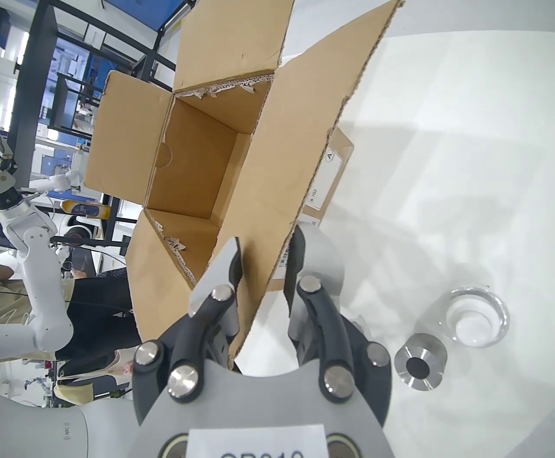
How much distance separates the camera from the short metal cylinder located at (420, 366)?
~178 mm
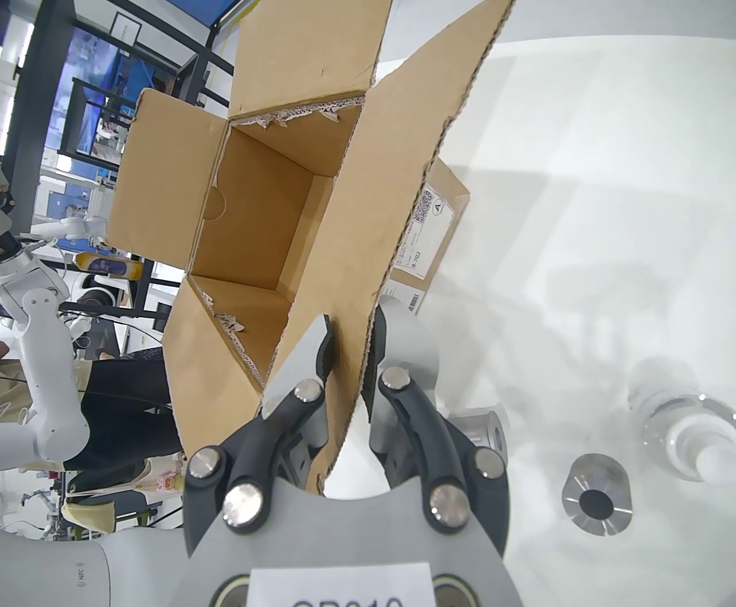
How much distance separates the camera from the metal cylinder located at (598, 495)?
~163 mm
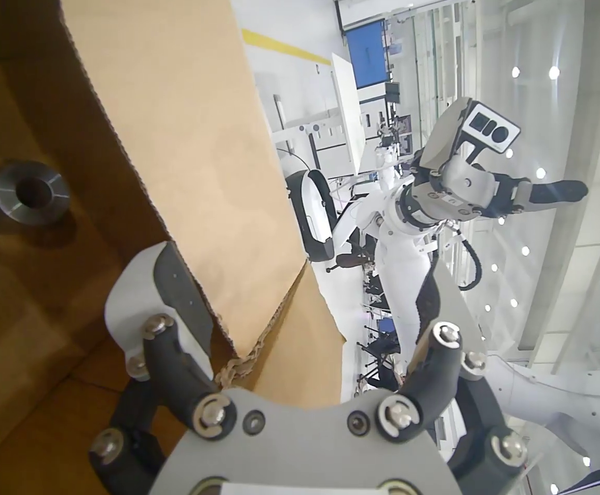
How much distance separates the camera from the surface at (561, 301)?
~5156 mm
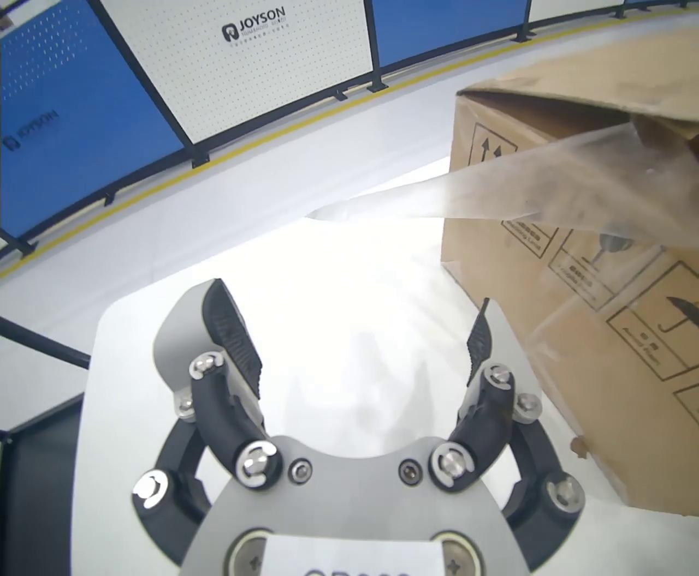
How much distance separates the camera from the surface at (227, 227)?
~1409 mm
